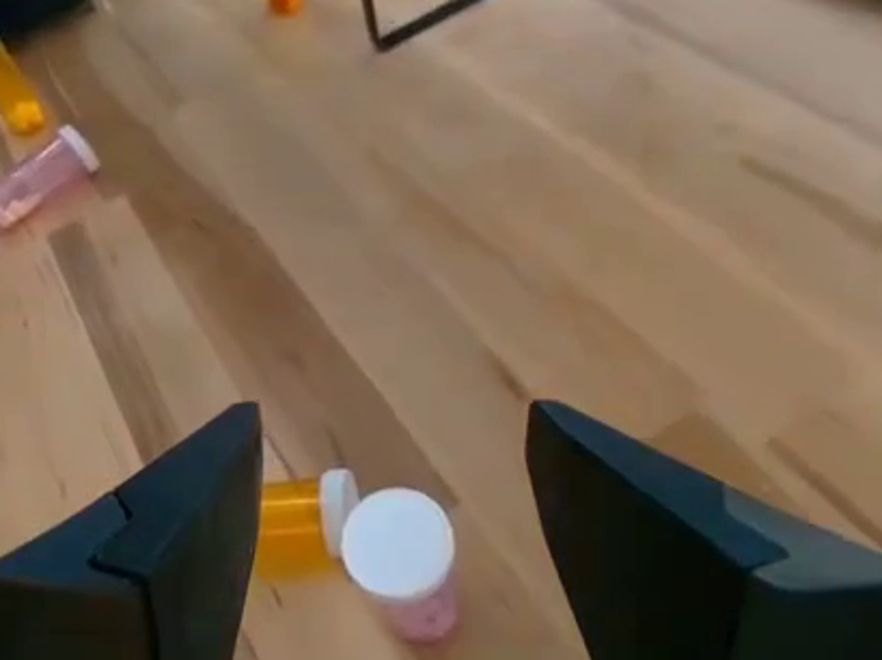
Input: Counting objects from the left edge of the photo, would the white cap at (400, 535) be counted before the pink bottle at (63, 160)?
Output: no
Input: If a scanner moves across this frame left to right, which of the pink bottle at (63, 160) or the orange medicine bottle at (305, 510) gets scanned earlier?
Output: the pink bottle
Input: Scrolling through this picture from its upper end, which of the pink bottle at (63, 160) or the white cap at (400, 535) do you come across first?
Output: the pink bottle
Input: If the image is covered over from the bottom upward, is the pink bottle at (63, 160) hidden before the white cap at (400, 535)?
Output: no
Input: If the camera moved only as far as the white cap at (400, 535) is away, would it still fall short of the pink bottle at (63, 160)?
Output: yes
